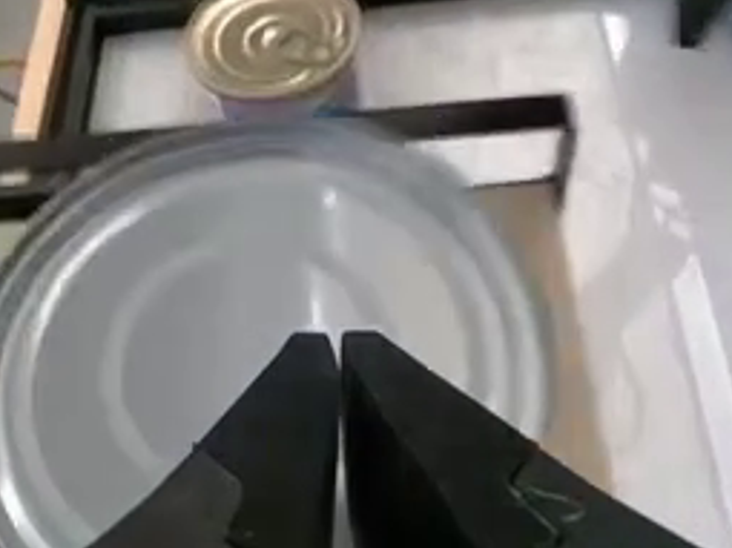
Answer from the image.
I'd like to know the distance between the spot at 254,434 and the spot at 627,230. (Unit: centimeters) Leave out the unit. 36.3
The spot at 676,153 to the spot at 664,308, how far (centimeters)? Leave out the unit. 8.2
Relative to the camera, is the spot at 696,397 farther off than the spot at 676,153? No
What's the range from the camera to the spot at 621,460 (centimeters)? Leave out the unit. 36.6
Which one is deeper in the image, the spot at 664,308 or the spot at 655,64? spot at 655,64
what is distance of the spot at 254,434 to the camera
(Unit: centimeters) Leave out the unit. 7.8
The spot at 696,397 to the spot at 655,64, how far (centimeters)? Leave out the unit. 17.5
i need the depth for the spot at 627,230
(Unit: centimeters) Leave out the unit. 41.9
